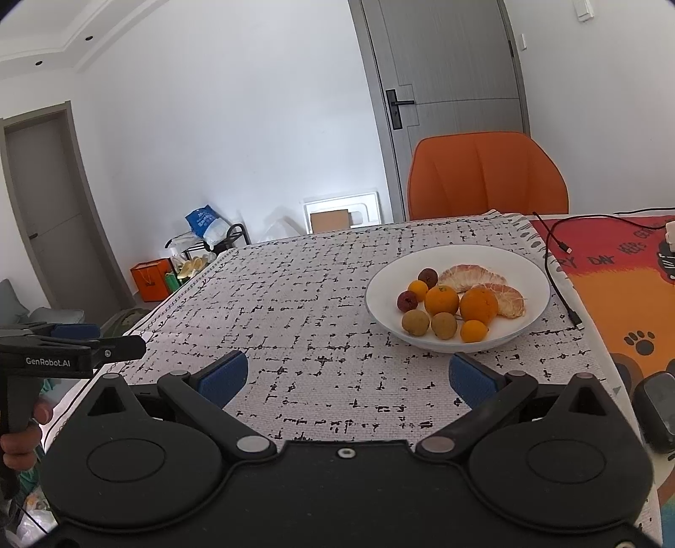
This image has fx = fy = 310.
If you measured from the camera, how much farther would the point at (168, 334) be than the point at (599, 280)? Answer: 9.2 centimetres.
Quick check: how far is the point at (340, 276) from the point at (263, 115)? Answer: 163.9 centimetres.
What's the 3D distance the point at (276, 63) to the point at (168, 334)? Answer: 174.1 centimetres.
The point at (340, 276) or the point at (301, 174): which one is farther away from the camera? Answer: The point at (301, 174).
